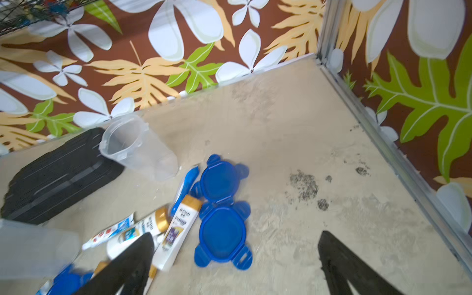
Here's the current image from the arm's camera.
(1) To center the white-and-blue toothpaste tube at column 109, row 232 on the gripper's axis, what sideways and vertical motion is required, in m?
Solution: Left by 0.261 m, then down by 0.212 m.
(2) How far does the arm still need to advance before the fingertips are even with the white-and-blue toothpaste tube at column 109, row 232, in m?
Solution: Around 0.167 m.
